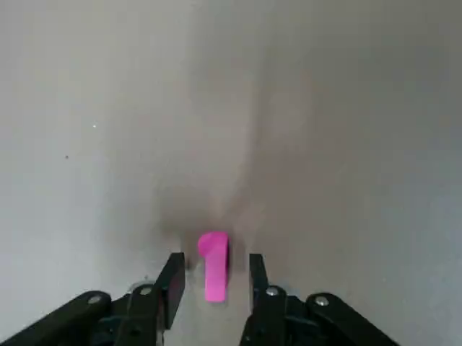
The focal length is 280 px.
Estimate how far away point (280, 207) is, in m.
0.161
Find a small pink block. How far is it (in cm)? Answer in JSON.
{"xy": [212, 244], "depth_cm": 15.3}
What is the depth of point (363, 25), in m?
0.146
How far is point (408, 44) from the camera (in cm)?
14.6
